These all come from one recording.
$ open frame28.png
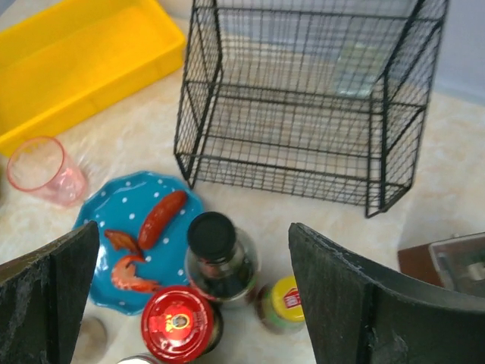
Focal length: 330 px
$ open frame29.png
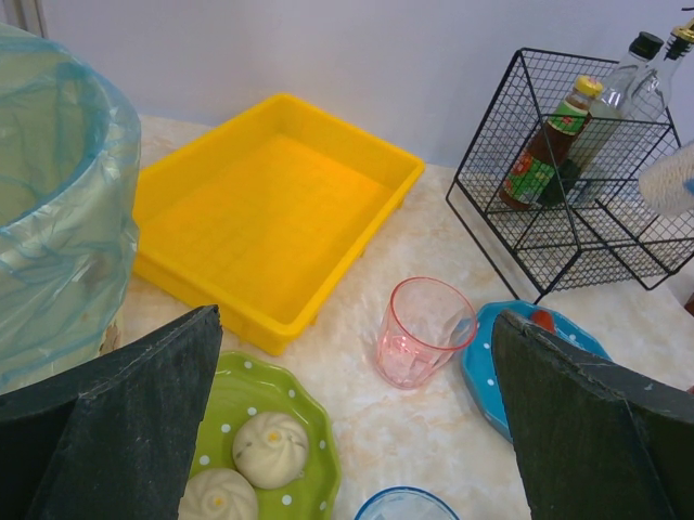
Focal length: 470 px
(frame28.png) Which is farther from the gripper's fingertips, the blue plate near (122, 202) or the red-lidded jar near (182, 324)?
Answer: the blue plate
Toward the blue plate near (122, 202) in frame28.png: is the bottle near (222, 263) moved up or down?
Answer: up
